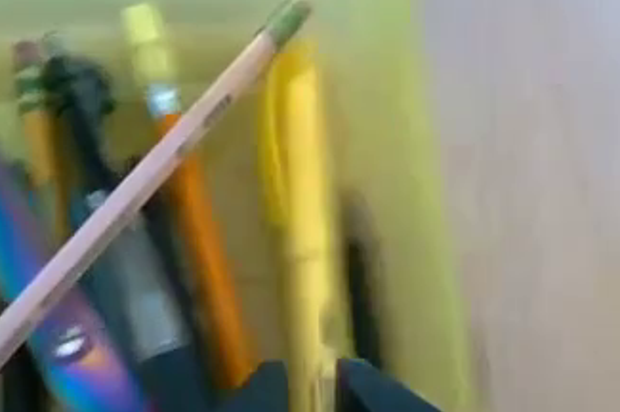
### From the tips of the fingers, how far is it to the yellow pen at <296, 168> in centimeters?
7.5

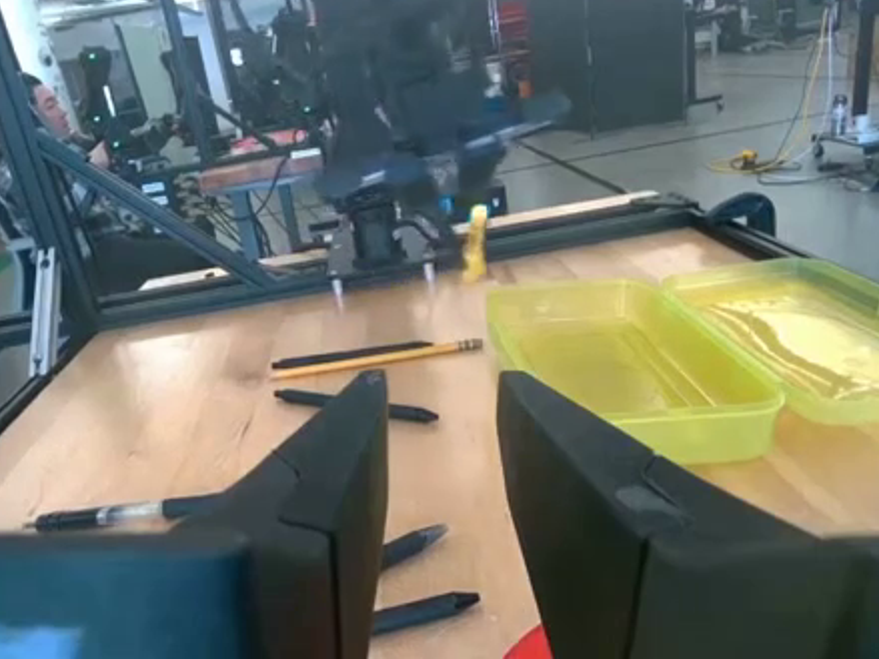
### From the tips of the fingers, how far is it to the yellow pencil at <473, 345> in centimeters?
44.7

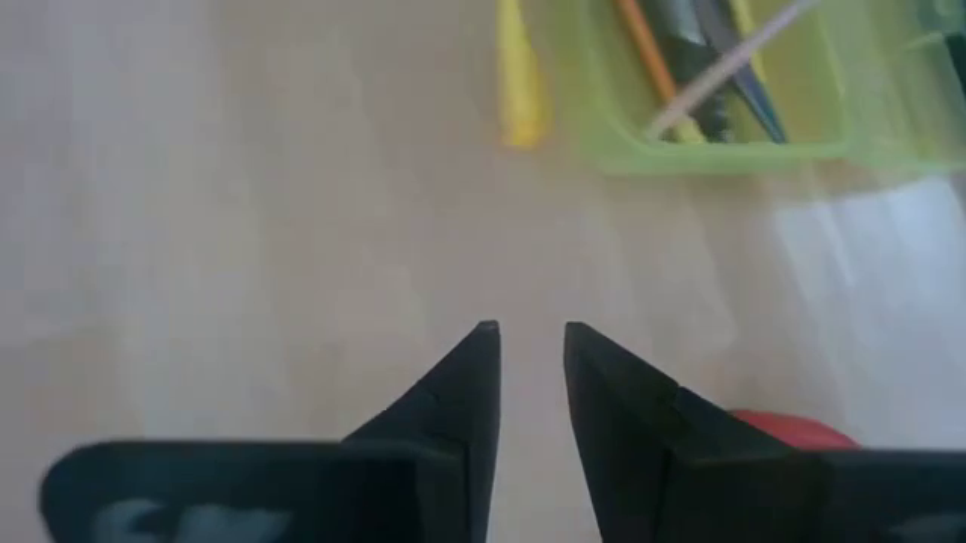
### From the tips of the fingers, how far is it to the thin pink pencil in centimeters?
20.9

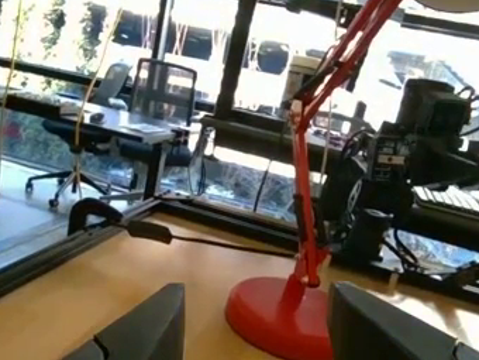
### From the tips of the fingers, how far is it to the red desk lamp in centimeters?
40.2

